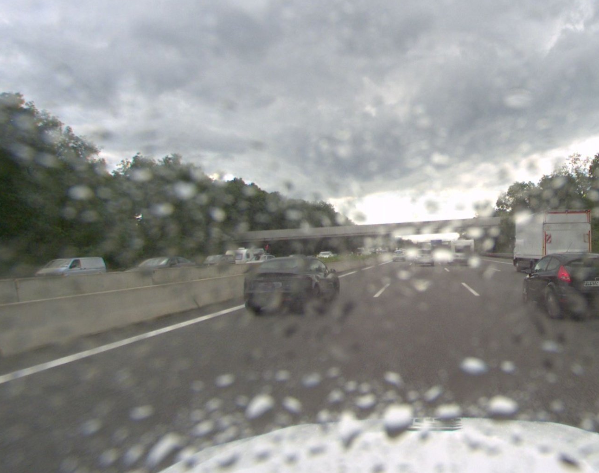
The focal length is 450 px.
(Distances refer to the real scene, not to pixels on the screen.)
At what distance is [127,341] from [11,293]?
700cm

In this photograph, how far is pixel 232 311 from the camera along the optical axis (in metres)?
9.95

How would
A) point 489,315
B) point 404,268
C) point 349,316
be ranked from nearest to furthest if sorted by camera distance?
point 489,315, point 349,316, point 404,268

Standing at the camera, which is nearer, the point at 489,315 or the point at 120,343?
the point at 120,343

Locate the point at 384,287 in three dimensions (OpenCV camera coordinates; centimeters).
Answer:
(361, 210, 1823)

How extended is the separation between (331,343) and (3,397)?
3971mm

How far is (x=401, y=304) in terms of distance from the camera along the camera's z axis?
1241cm

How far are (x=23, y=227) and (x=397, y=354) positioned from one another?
54595 mm

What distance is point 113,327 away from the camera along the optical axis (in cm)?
1055

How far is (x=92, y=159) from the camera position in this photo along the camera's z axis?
66568mm

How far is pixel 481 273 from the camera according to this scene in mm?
25718

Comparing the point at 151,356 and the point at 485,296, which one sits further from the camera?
the point at 485,296

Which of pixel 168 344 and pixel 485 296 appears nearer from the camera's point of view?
pixel 168 344

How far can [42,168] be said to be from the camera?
65.1m

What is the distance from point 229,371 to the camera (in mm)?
6140

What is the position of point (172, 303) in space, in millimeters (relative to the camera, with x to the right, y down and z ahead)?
(-3034, 1731, 12912)

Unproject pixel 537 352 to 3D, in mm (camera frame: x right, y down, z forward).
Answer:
(3357, 1641, 5714)

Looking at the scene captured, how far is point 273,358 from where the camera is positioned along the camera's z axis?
6665 millimetres

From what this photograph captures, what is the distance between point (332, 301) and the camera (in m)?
14.1

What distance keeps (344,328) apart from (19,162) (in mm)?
53573

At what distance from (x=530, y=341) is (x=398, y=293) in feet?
29.6

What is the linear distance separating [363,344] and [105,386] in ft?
11.2

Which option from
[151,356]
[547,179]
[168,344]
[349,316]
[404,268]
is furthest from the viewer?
[404,268]
